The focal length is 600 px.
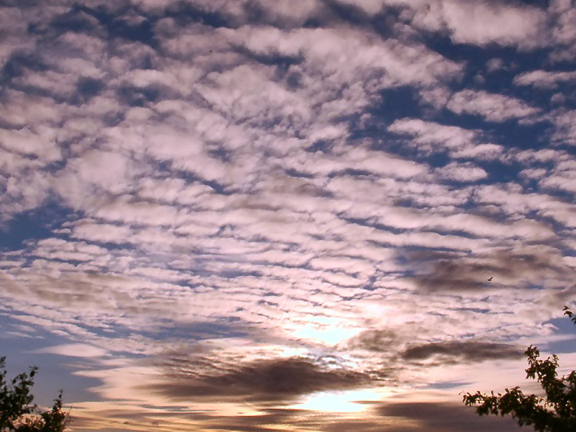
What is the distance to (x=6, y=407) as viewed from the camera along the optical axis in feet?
71.8

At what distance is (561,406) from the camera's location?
1744 cm

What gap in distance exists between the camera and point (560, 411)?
57.0 feet

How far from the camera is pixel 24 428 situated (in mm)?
21782
